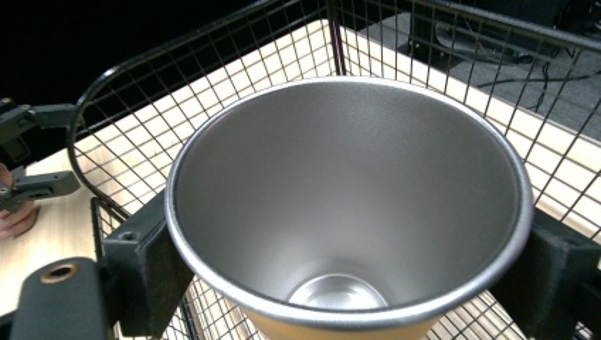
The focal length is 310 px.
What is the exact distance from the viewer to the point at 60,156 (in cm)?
41.8

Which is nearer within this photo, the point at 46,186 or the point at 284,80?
the point at 46,186

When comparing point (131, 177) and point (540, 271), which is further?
point (131, 177)

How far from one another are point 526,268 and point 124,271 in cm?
8.6

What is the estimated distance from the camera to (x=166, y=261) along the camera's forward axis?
0.229 ft

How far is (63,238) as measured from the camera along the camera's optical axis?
32.3 cm

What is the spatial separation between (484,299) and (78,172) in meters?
0.273

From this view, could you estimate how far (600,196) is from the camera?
0.771 ft

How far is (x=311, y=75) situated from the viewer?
428mm

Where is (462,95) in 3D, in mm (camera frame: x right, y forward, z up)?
(179, 336, 81)

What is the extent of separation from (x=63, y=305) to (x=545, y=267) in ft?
0.295

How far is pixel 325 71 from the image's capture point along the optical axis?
0.429 m

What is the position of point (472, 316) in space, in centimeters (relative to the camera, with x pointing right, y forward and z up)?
(11.2, 19.8, -9.5)

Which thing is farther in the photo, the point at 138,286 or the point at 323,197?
the point at 323,197

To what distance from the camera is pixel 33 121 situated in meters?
0.321

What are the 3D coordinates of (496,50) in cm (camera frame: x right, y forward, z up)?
(82.7, 128.5, 50.3)

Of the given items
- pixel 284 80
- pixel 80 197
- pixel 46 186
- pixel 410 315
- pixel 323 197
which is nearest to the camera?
pixel 410 315

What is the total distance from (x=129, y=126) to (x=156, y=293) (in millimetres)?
432

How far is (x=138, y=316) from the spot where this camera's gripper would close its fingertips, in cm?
6.9

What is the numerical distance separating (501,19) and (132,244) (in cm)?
15.0

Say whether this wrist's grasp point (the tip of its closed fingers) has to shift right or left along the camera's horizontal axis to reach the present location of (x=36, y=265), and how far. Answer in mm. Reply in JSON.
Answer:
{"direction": "left", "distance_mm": 274}

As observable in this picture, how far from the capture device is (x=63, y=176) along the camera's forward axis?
0.269 meters

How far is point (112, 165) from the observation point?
15.21 inches

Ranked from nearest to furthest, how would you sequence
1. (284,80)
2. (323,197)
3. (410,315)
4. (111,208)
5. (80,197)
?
(410,315)
(323,197)
(111,208)
(80,197)
(284,80)

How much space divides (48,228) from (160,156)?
139 millimetres

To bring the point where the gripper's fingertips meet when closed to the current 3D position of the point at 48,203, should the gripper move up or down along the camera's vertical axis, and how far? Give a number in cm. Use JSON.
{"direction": "down", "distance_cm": 3.3}

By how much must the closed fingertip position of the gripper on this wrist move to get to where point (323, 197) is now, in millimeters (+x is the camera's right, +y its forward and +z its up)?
(0, 7, -4)
